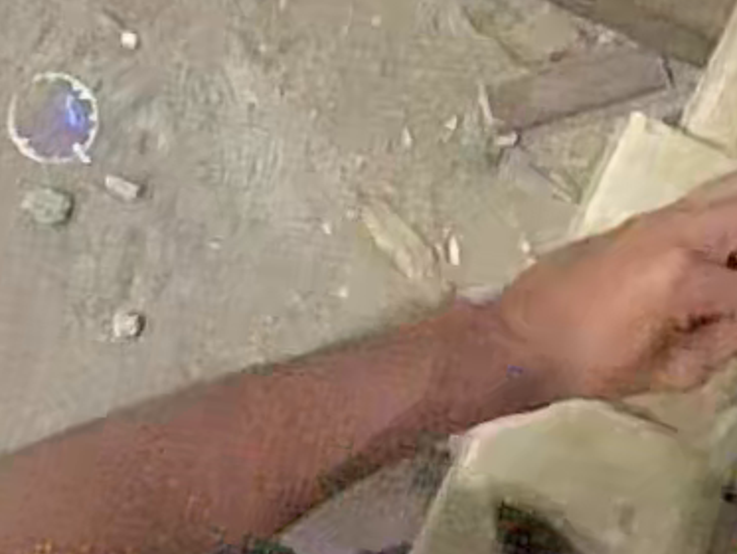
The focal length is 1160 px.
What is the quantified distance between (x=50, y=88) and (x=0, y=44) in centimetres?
3.8

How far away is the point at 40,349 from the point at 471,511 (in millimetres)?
298

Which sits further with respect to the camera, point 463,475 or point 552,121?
point 552,121

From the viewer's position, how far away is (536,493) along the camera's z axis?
525 mm

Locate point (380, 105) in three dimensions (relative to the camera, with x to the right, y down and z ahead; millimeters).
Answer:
(7, -98, 664)

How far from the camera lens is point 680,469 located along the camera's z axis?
53.1 cm

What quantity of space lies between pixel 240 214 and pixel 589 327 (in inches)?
10.32

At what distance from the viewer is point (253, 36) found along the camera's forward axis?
675 millimetres

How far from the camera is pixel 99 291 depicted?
0.684 metres

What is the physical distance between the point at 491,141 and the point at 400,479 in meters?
0.228

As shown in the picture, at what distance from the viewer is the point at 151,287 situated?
0.684 meters

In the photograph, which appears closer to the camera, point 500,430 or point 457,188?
point 500,430

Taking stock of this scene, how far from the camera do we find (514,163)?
0.651 m

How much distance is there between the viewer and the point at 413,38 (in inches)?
25.98

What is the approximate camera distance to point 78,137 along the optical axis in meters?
0.679

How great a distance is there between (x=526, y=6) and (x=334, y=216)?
0.524 feet

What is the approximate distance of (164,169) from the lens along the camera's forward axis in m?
0.682

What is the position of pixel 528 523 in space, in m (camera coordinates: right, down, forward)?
(0.070, 0.107, 0.523)

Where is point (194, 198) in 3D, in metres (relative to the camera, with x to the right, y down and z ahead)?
(-0.103, -0.046, 0.682)

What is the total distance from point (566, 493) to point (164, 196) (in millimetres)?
297
